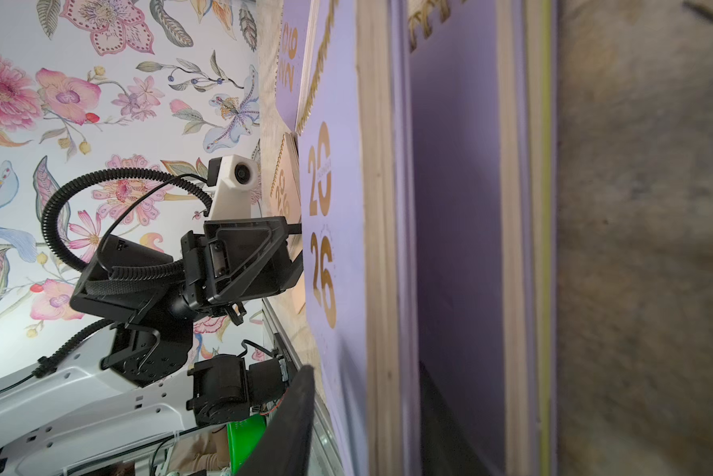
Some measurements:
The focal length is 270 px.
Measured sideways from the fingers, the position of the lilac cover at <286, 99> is 3.7 inches to the left.
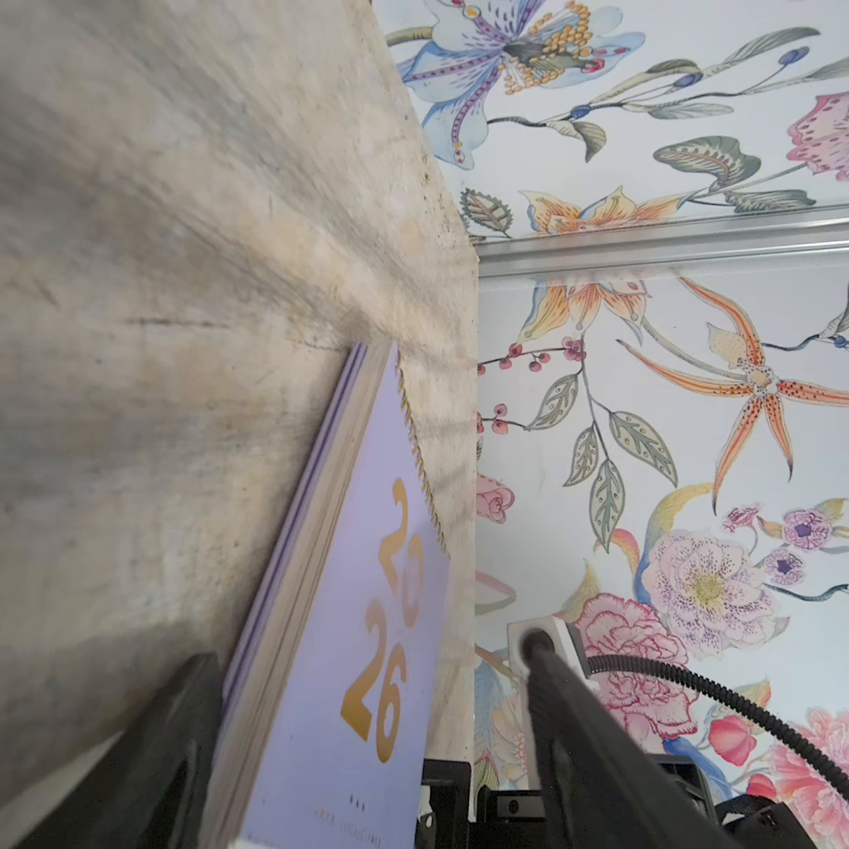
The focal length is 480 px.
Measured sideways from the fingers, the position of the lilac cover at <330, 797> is 0.5 inches to the left.
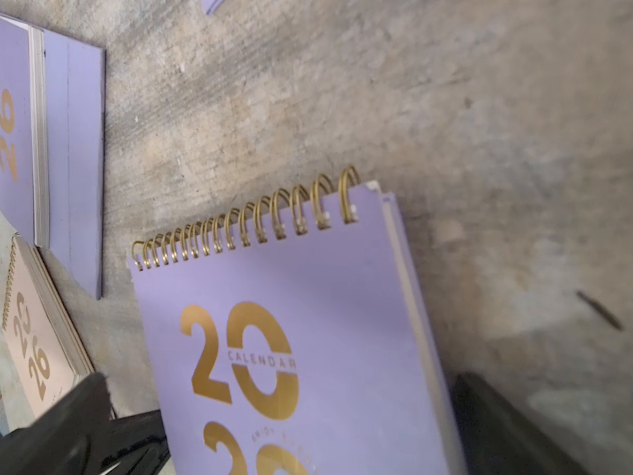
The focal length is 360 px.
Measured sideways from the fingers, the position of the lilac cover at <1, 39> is 8.2 inches to the left.
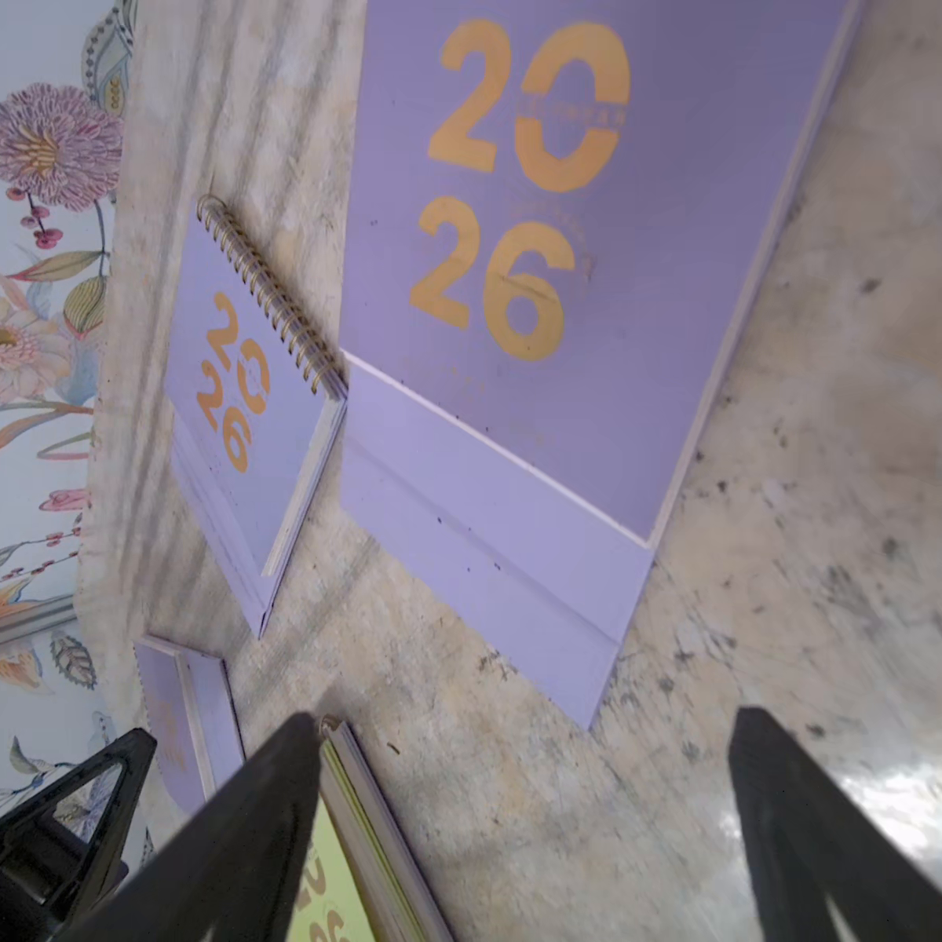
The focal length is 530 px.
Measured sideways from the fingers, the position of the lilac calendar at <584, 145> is 0.6 inches to the right.
